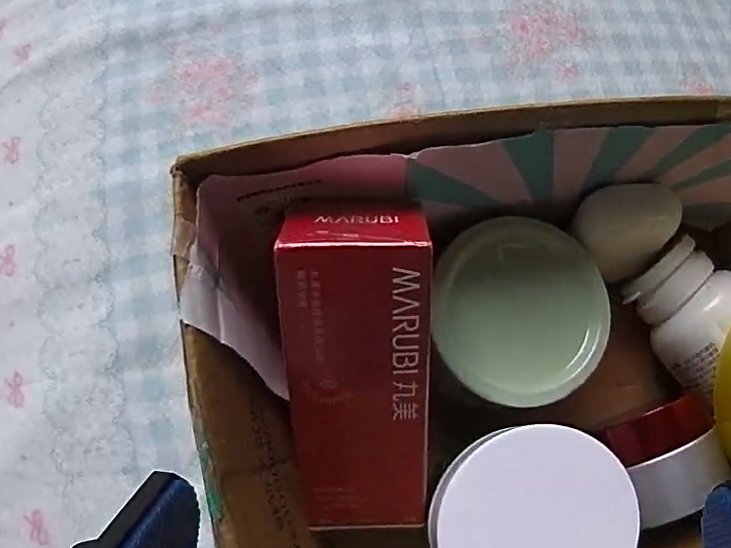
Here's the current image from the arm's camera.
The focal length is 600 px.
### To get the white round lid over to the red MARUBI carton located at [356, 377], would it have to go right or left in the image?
left

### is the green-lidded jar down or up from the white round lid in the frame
up

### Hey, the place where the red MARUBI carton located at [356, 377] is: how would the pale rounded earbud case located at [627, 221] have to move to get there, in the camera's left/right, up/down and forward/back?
left: 93 mm; down: 53 mm; back: 50 mm

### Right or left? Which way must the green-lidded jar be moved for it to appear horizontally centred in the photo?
left

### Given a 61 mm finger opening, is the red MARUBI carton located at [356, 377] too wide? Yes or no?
no

